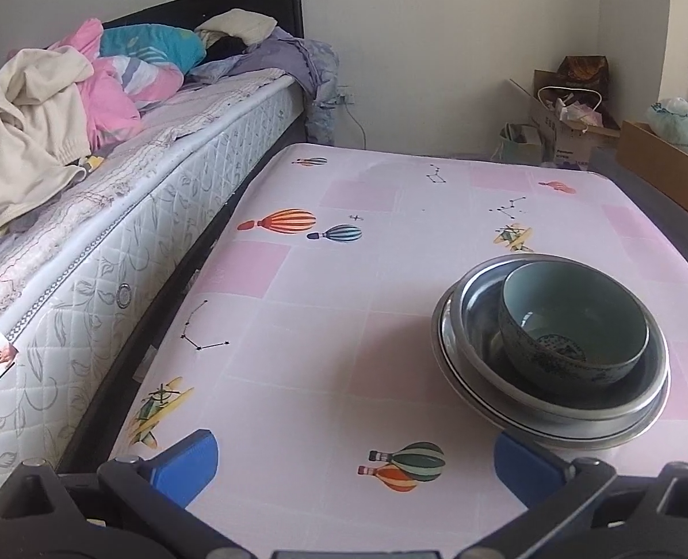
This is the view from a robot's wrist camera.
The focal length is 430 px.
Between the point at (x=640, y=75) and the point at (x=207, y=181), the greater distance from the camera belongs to the point at (x=640, y=75).
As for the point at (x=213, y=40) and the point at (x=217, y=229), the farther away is the point at (x=213, y=40).
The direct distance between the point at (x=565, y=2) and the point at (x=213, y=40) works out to 1.52 meters.
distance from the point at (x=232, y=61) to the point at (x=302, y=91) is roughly 0.33 meters
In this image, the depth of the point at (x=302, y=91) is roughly 1.65 meters.
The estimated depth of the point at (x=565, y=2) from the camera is 1.42 meters.
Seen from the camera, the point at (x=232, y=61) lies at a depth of 1.44 meters.
